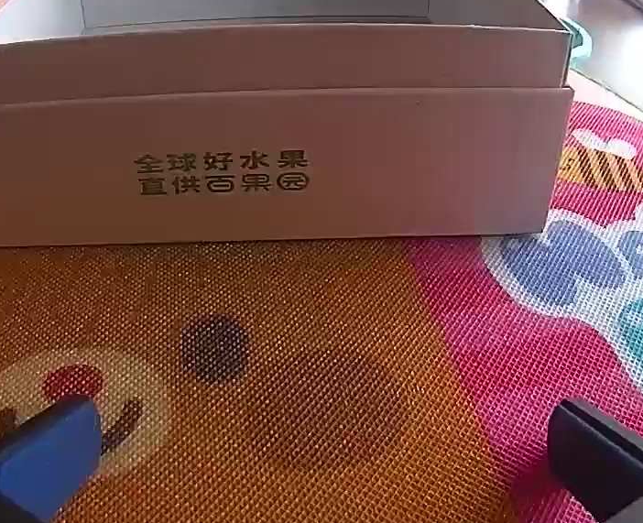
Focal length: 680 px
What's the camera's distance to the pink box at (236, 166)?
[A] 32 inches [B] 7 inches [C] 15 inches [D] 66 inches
[B]
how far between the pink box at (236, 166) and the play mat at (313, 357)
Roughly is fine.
2 inches
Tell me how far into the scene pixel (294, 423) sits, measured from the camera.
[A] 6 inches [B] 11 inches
[A]
